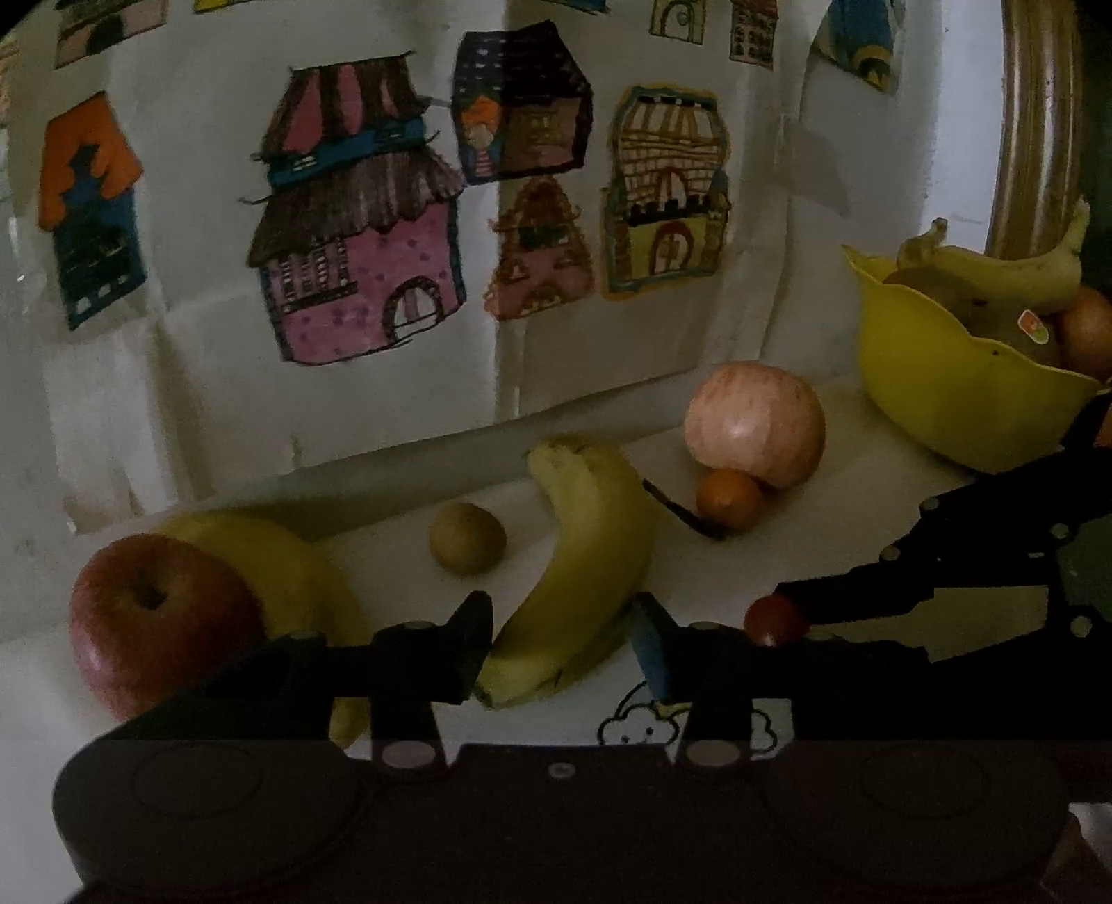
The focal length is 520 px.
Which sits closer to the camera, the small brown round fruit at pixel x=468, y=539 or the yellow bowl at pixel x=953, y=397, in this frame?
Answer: the small brown round fruit
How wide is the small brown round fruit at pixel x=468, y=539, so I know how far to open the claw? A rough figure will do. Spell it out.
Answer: three centimetres
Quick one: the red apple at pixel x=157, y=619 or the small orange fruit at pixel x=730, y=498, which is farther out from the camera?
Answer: the small orange fruit
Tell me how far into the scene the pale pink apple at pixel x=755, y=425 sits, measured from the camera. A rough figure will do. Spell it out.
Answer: twenty-one centimetres
